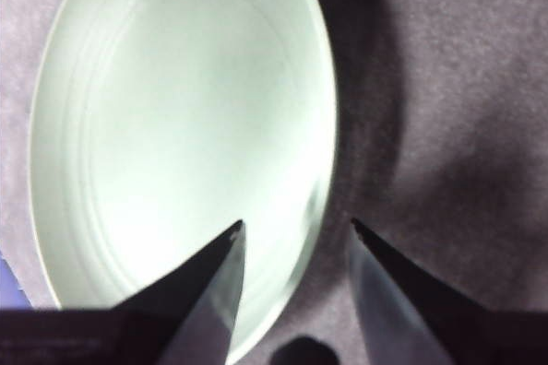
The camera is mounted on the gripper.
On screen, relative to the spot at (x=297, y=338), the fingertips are higher.
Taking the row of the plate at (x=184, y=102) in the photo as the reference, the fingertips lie below it.
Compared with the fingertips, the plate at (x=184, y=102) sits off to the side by 55 mm left.
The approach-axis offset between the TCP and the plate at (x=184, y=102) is 85 mm.
